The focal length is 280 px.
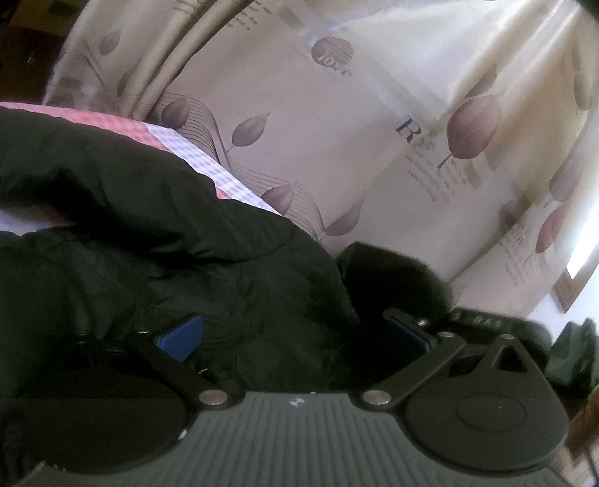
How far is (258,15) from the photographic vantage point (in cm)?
36.8

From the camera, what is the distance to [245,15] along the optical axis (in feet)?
1.20

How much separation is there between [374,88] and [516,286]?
495 mm

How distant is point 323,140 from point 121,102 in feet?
1.42

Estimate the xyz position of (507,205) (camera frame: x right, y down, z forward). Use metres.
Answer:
(0.404, -0.085, 0.423)

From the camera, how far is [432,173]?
1.409 feet

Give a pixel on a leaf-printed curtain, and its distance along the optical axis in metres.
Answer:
(336, 112), 0.456 metres

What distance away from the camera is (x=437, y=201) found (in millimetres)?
450

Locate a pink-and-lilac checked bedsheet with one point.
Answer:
(195,157)

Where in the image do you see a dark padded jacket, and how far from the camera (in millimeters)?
[168,232], 167 millimeters

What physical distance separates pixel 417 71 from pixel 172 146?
1.509ft

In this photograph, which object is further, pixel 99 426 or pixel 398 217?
pixel 398 217

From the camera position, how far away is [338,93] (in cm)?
44.3

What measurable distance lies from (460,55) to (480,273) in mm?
430

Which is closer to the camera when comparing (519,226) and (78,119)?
(78,119)

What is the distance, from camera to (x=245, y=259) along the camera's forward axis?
23.9cm

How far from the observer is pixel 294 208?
1.745 feet

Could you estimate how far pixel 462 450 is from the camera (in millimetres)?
37

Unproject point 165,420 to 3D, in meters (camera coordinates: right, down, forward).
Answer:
(-0.029, 0.037, 0.047)
